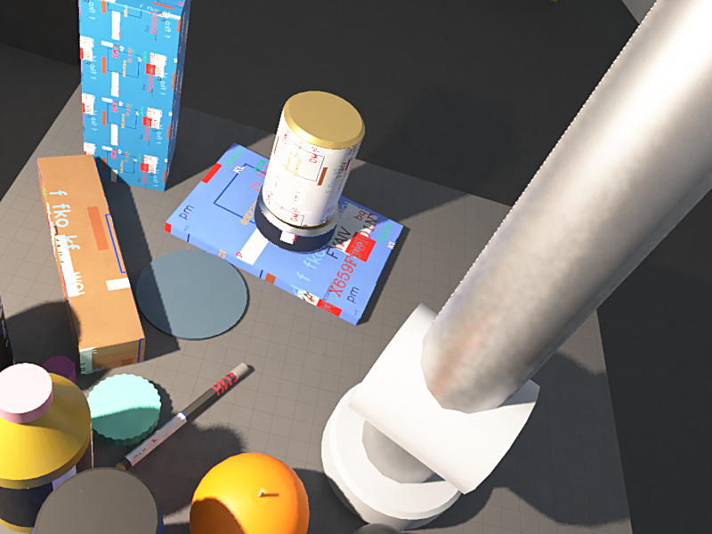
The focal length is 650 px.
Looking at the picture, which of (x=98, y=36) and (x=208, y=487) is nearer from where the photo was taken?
(x=208, y=487)

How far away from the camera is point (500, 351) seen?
0.38 m

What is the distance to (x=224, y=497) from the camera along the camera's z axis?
0.43 meters

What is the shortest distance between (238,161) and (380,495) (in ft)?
1.27

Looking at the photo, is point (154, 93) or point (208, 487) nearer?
point (208, 487)

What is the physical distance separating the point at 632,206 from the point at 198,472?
37.5 cm

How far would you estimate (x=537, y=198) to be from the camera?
337mm

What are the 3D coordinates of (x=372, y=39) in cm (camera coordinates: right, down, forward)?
(6.5, -90.2, 259.5)

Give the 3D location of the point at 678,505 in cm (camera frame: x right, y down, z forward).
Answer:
(82.3, 60.9, 166.8)

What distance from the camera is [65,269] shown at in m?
0.54

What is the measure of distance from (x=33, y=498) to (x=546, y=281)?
0.33 meters

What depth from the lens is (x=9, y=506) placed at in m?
0.41

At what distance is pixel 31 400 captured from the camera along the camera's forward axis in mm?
358

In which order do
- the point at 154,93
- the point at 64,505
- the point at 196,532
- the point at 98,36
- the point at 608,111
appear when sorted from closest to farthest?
the point at 608,111 < the point at 64,505 < the point at 196,532 < the point at 98,36 < the point at 154,93

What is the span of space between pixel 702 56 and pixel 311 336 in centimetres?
42.6

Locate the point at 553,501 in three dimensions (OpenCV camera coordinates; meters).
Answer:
(0.176, 0.209, 0.584)

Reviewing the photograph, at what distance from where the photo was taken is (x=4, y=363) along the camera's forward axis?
46.4 centimetres

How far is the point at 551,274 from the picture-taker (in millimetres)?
340

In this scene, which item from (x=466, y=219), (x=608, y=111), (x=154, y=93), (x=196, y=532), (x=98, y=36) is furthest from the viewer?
(x=466, y=219)

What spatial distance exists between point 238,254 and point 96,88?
0.19 meters

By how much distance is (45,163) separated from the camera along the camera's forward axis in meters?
0.60

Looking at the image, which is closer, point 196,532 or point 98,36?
point 196,532

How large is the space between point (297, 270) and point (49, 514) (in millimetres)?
343
